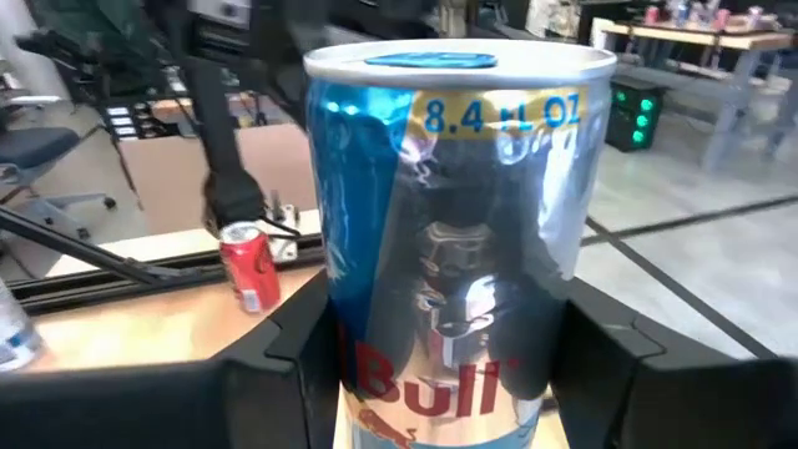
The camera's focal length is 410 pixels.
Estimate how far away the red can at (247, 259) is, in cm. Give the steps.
True span: about 12.8 cm
Edge pixels: (238, 222), (260, 310)
Span in pixels = sqrt((260 - 238)^2 + (310 - 222)^2) = 91 px
Depth = focal length * true span / span in pixels = 410 * 12.8 / 91 = 57.7 cm
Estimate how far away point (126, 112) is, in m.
1.75
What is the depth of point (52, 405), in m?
0.04
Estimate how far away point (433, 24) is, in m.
0.21
